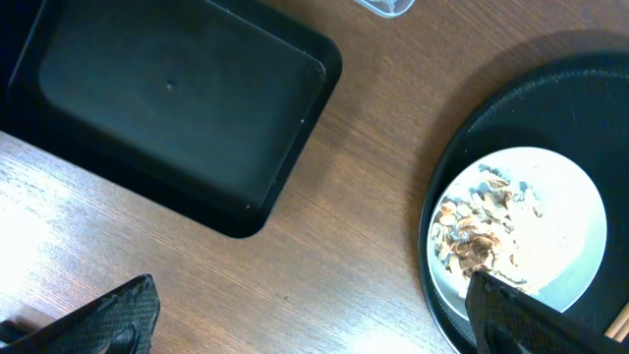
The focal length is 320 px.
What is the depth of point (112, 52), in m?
0.285
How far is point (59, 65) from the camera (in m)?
0.282
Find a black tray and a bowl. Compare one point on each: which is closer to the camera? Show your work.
Black tray: at (169, 91), depth ≈ 29.2 cm
Bowl: at (534, 167), depth ≈ 32.2 cm
Depths: 29.2 < 32.2
Closer to the camera: black tray
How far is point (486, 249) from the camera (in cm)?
32.0
